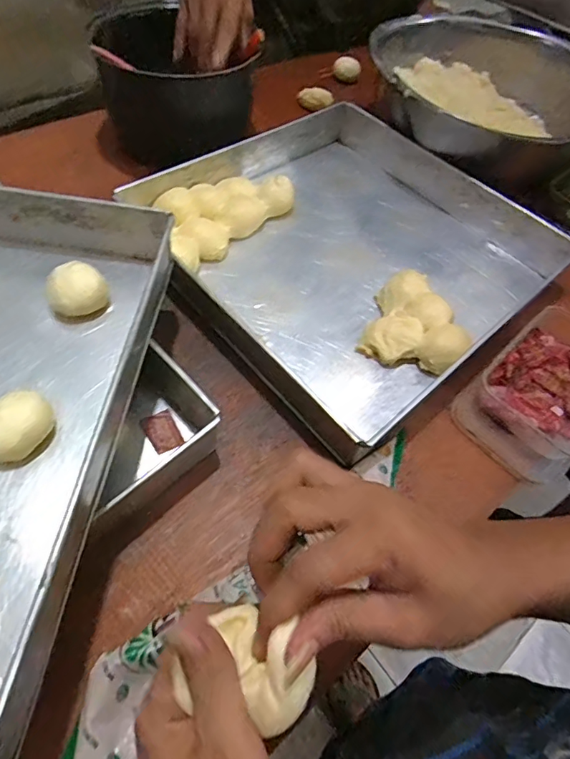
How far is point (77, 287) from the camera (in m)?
0.417
